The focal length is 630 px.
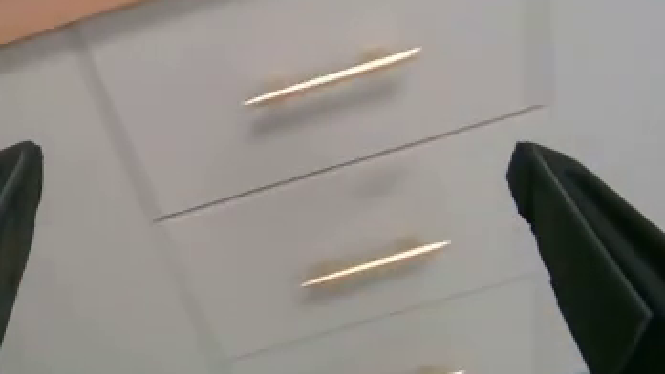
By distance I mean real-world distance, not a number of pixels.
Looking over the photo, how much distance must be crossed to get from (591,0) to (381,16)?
19.6cm

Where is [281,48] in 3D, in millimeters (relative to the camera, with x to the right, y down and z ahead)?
(-46, -122, 548)

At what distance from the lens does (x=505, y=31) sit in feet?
1.956

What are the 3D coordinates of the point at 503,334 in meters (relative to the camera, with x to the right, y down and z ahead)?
(0.214, 0.190, 0.845)

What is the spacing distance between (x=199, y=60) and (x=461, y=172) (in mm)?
303

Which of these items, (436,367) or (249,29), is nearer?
(249,29)

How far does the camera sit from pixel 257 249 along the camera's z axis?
0.668 meters

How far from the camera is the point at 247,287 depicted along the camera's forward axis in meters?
0.693

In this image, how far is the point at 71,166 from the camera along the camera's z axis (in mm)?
555

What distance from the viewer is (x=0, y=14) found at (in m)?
0.505

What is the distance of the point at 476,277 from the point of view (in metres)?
0.773

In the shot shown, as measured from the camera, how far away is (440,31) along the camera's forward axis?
0.580 metres

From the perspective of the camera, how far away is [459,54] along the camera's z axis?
0.598m

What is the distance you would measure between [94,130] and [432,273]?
0.421 metres

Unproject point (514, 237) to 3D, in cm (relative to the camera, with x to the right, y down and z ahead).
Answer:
(20.3, 5.8, 75.2)

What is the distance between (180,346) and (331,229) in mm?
229

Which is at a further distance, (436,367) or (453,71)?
(436,367)

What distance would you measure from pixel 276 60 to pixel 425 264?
0.319 meters

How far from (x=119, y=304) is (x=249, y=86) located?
291 mm

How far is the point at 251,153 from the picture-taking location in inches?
23.59

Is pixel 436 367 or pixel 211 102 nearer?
pixel 211 102
